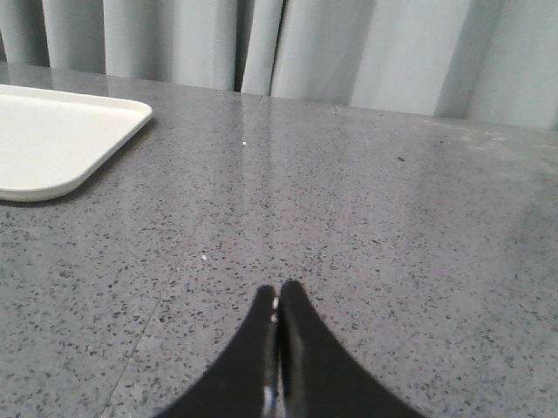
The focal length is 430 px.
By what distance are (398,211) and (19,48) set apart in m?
0.601

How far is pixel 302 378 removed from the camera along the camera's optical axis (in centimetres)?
7.0

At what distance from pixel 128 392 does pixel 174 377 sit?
1.9 centimetres

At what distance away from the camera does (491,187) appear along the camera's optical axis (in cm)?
40.0

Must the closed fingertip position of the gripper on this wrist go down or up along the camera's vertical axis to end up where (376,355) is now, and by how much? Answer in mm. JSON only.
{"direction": "down", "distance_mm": 42}

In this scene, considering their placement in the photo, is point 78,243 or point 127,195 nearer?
point 78,243

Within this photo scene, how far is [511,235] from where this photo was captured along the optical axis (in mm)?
322

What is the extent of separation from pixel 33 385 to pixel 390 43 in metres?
0.556

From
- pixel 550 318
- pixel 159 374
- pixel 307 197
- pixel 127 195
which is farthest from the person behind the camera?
pixel 307 197

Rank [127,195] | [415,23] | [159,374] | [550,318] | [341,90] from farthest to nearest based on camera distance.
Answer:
[341,90], [415,23], [127,195], [550,318], [159,374]

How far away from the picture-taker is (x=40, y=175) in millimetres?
325

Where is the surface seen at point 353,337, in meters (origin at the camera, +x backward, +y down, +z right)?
(-0.213, 0.068, 0.038)

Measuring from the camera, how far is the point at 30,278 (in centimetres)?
22.7

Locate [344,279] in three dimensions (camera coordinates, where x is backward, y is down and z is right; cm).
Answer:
(-25.2, 4.8, 4.0)

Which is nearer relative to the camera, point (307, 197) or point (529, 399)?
point (529, 399)

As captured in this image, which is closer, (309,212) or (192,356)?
(192,356)

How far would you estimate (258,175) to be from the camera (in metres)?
0.369

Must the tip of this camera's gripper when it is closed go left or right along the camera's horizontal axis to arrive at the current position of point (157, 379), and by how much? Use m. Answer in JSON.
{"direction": "left", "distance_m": 0.053}

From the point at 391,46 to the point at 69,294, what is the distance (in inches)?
20.19

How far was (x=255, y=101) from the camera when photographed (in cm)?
57.7

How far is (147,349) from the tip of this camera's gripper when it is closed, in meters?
0.104

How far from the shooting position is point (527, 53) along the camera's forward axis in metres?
0.567

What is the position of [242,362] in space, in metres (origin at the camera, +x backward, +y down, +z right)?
(-0.076, 0.029, -0.006)

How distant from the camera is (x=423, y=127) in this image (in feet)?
1.808

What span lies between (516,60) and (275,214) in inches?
17.97

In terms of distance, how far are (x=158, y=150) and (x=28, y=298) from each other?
204 mm

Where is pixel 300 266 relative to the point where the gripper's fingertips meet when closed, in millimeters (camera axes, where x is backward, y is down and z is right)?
(-142, 9, 12)
